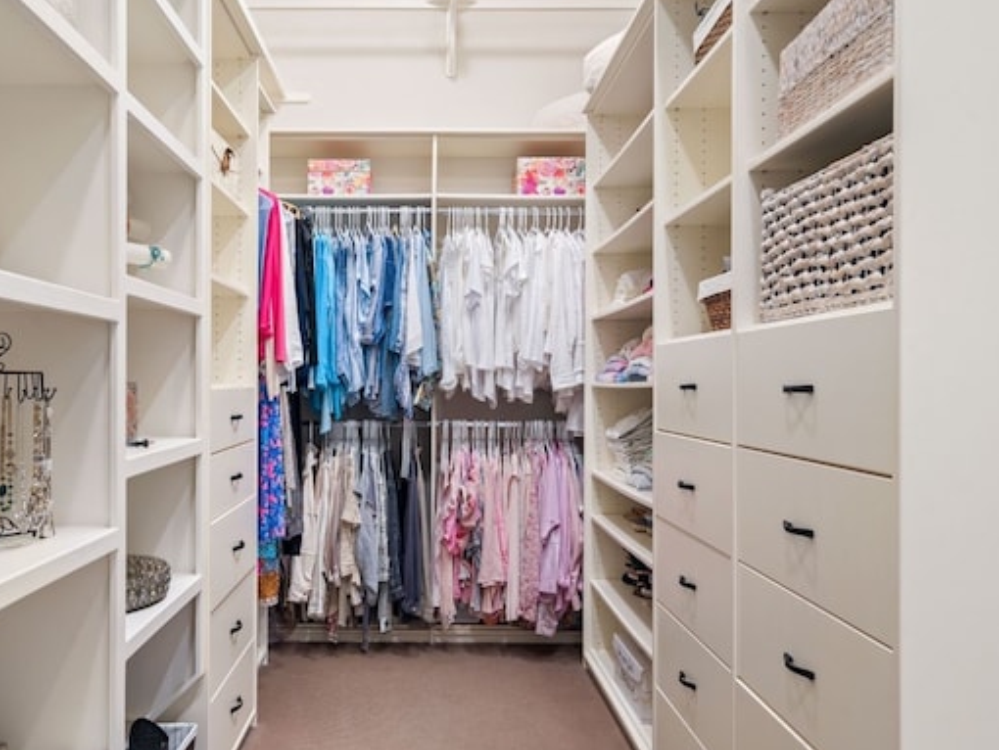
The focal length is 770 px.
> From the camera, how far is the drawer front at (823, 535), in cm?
127 centimetres.
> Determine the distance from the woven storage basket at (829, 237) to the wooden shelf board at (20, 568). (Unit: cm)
140 centimetres.
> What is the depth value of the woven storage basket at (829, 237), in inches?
51 inches.
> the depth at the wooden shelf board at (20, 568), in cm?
116 centimetres.
